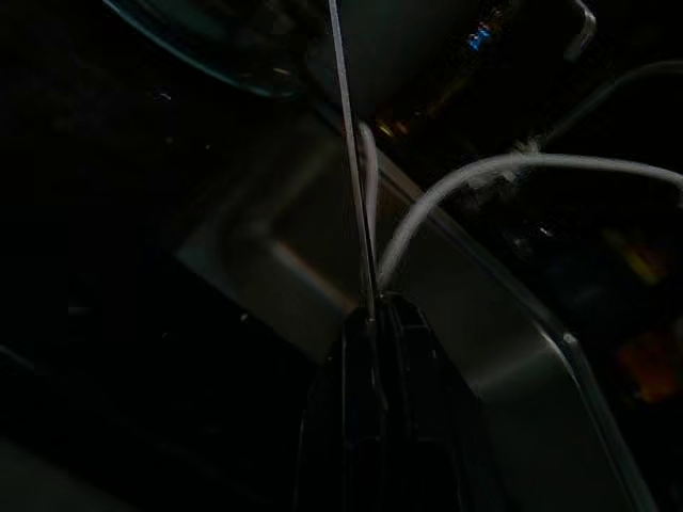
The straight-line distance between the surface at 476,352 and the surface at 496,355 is 2.9 cm.
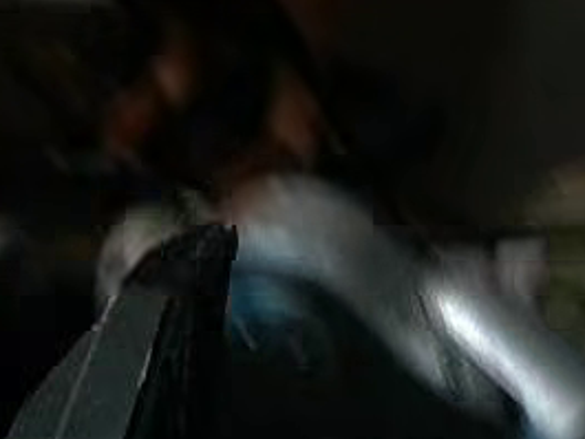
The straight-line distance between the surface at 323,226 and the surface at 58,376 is 11.6 cm.
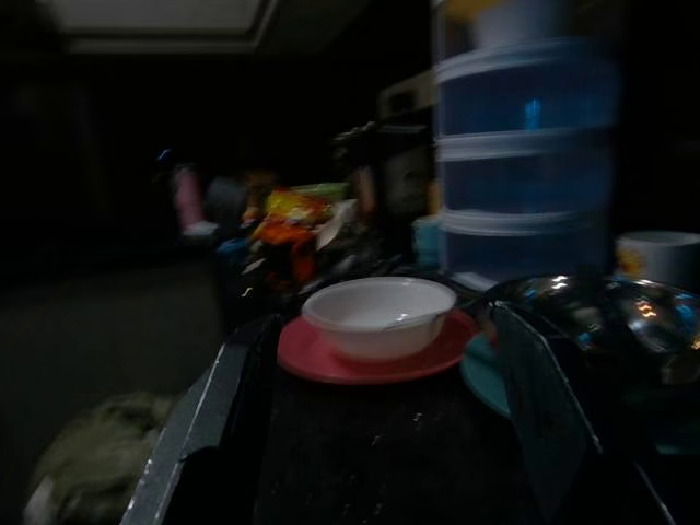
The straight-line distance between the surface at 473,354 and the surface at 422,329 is 5.0 cm.
